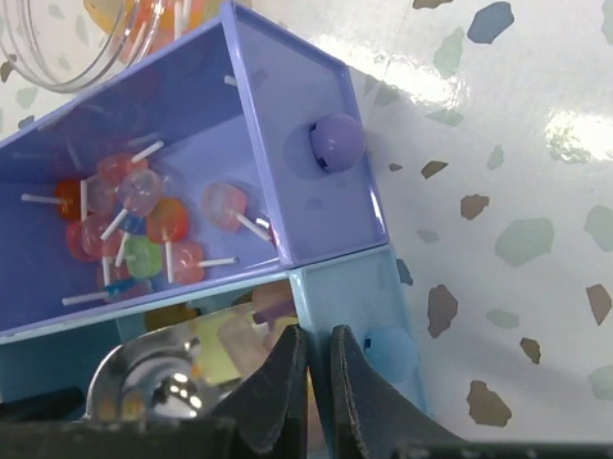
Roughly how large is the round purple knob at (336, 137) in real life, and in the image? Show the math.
Physical size ≈ 1.7 cm
Edge pixels: (330, 116), (347, 168)
Apparent size = sqrt((347 - 330)^2 + (168 - 116)^2) = 55 px
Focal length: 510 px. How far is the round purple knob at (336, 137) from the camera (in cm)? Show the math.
Depth = focal length * physical size / apparent size = 510 * 1.7 / 55 = 15.8 cm
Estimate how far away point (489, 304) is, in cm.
18.8
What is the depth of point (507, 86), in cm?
17.4
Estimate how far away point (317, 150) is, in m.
0.158
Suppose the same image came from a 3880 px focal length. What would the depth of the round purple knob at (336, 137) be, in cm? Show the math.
Depth = focal length * physical size / apparent size = 3880 * 1.7 / 55 = 119.9 cm
